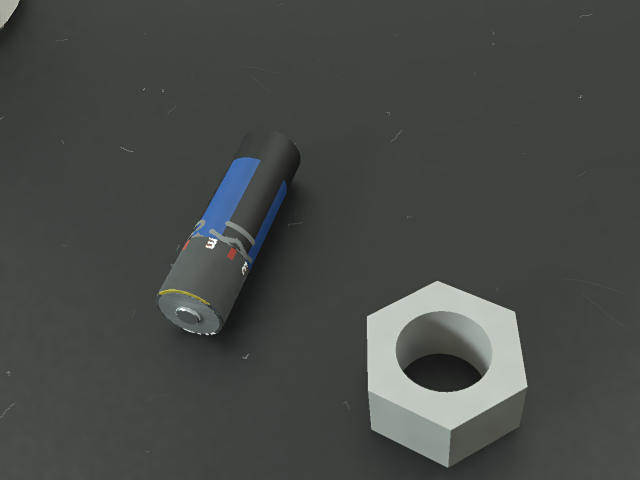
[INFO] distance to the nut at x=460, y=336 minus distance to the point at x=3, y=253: -50 millimeters
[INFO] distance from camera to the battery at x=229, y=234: 232 millimeters
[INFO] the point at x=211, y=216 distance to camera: 237 millimeters
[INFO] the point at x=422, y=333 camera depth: 213 millimeters
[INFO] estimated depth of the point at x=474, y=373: 217 millimeters
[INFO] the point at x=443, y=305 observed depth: 208 millimeters
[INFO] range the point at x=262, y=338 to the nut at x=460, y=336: 58 millimeters
